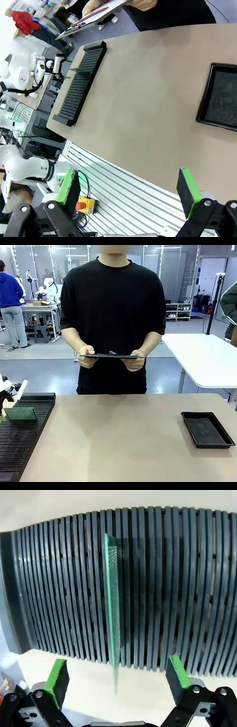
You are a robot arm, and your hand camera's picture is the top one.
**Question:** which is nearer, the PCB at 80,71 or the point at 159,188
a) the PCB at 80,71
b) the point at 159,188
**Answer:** b

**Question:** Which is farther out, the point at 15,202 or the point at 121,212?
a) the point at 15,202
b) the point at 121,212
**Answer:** a

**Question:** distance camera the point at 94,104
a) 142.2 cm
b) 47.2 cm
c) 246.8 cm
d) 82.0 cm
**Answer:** d

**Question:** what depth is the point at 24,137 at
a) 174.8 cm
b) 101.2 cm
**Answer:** a

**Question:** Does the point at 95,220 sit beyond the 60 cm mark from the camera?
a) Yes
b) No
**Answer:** a

